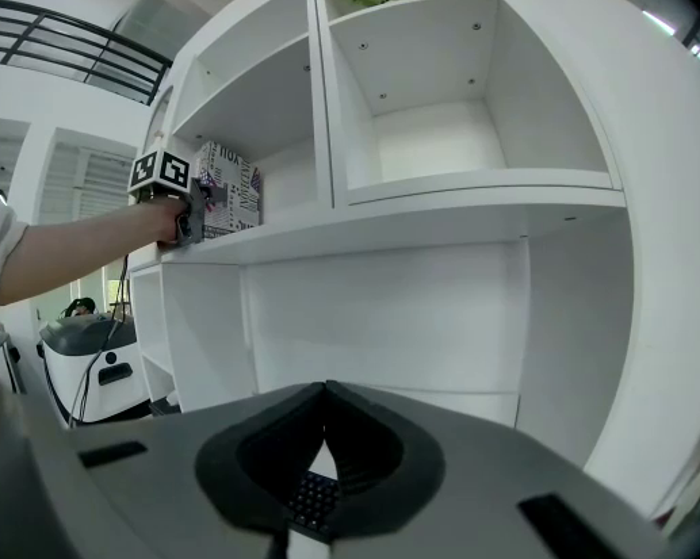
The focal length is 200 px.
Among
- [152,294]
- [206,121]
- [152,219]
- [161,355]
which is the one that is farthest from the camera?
[152,294]

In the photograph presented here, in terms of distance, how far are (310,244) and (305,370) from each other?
34.3cm

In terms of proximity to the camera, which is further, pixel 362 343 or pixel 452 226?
pixel 362 343

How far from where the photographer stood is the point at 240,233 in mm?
235

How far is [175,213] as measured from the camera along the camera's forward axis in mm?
257

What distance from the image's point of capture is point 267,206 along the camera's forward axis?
0.509 m

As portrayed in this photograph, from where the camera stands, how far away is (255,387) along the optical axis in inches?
21.56

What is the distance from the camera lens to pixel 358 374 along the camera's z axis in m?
0.438

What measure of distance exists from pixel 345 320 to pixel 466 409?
31.7 centimetres

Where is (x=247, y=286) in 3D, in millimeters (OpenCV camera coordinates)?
(-296, 19, 543)

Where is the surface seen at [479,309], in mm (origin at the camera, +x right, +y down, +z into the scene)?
(245, 54, 355)

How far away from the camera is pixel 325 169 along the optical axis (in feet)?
0.628

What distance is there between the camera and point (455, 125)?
0.351m

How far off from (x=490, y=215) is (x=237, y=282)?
1.864 feet

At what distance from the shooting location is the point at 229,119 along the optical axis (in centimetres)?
33.9

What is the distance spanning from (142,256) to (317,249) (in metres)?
0.427

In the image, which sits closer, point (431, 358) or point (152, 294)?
point (431, 358)

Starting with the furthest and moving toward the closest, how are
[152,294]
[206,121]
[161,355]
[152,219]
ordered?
[152,294] → [161,355] → [206,121] → [152,219]

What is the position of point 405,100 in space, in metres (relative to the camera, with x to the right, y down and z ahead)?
(0.127, -0.378, 0.354)

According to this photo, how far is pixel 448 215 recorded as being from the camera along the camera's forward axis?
7.09 inches

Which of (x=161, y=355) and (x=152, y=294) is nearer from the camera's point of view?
(x=161, y=355)

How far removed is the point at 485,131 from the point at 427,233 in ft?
0.996

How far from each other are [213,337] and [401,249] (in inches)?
19.21
